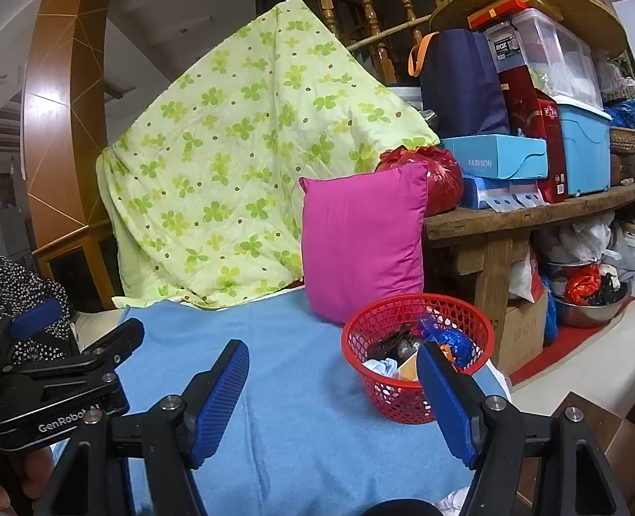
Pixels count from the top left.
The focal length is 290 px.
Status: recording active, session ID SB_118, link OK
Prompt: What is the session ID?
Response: SB_118

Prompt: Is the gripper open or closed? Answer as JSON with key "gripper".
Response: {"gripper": "open"}

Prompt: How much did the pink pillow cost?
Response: Can't tell from the photo.

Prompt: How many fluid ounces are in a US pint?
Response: 16 fluid ounces

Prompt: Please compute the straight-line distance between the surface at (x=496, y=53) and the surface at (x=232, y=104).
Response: 113.4 cm

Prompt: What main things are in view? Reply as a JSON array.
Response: ["pink pillow", "red basket", "green patterned cloth", "blue cloth", "wooden table", "boxes", "plastic bags", "gripper"]

